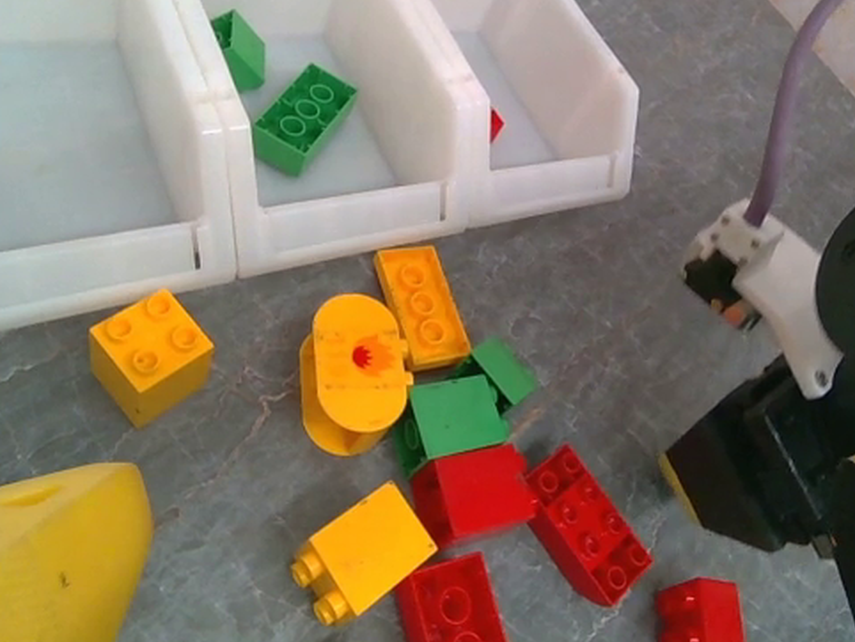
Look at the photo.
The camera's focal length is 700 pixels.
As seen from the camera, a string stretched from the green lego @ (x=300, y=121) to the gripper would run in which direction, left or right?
right
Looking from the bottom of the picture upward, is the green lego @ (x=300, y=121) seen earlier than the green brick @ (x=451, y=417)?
no
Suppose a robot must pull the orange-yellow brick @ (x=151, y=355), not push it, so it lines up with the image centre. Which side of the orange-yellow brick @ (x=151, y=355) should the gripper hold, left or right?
right
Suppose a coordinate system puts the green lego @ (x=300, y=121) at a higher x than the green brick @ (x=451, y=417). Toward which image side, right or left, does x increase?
left
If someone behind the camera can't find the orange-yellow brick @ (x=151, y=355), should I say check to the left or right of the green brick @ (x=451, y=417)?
left
